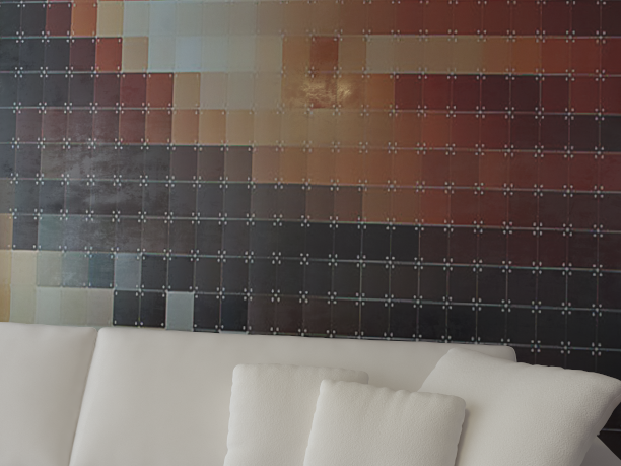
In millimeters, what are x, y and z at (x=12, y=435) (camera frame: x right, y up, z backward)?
(-887, -601, -2666)

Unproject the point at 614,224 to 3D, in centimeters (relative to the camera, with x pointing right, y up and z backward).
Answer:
(111, 3, -338)

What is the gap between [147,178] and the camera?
3.52m

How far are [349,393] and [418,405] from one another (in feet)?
0.61

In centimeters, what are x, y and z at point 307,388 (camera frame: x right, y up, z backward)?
(-1, -43, -253)

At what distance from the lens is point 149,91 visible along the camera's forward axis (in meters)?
3.51

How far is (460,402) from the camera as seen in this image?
2.36 meters

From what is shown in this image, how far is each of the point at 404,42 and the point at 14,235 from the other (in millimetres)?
1721

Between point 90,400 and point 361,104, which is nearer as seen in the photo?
point 90,400

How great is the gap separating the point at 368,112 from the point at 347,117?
83 mm

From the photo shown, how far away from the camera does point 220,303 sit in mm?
3501

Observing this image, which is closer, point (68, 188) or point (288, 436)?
point (288, 436)

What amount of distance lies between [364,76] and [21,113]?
1.38 meters

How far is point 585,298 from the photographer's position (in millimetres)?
3395

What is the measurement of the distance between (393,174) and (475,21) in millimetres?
652

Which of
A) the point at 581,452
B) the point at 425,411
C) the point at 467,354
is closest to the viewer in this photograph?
the point at 581,452

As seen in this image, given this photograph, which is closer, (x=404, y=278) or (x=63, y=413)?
(x=63, y=413)

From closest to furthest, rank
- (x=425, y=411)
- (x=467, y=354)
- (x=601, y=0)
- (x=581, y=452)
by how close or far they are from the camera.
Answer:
(x=581, y=452) < (x=425, y=411) < (x=467, y=354) < (x=601, y=0)

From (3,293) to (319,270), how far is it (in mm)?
1275

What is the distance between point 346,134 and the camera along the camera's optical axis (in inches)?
136

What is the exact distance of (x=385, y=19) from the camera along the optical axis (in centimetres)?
343

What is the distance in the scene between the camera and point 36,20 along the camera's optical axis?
139 inches

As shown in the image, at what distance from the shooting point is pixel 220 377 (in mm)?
2721
